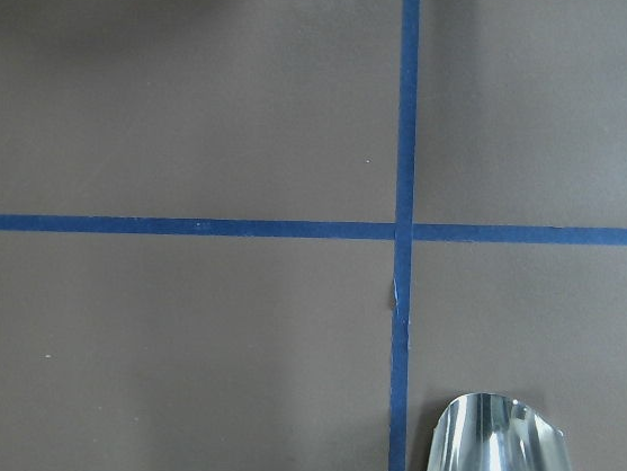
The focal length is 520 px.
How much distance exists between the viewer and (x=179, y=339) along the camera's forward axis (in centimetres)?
31.2

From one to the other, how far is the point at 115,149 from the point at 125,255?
2.54 inches

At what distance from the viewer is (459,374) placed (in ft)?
1.008

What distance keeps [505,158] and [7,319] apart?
1.036ft

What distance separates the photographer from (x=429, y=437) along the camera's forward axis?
0.307 meters

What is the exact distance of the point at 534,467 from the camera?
0.291 meters

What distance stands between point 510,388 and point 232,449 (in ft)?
0.554

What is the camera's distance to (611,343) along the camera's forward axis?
0.305 m

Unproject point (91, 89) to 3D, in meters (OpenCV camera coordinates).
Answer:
(-0.134, -0.088, 0.314)

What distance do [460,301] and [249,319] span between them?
0.126 m

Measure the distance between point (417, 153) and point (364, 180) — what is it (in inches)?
1.37

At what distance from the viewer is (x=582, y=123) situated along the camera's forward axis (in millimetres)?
306

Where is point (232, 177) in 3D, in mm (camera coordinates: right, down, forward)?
(-49, -35, 311)

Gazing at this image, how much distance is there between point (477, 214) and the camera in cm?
30.7

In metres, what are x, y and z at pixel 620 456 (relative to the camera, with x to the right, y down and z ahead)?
(0.179, 0.129, 0.305)

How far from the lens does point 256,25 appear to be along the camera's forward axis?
311 millimetres

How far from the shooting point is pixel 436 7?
308 millimetres

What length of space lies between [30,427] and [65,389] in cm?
3.3
